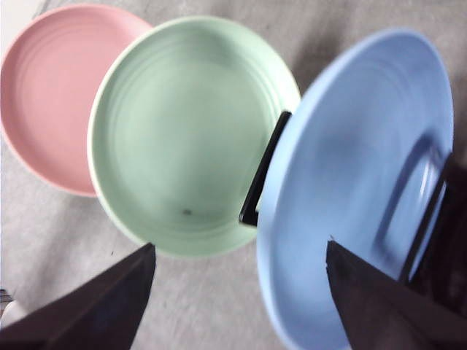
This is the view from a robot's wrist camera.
Horizontal move in the image needed to bring the green plate located at (190,101) to the blue plate located at (362,151): right.
For the pink plate located at (57,62) versus the blue plate located at (362,151) in the camera frame, the vertical direction is up.
For the blue plate located at (362,151) to get to the pink plate located at (57,62), it must be dragged across the image to the left.
Pushing the pink plate located at (57,62) to the blue plate located at (362,151) moves it, in depth from the camera, closer
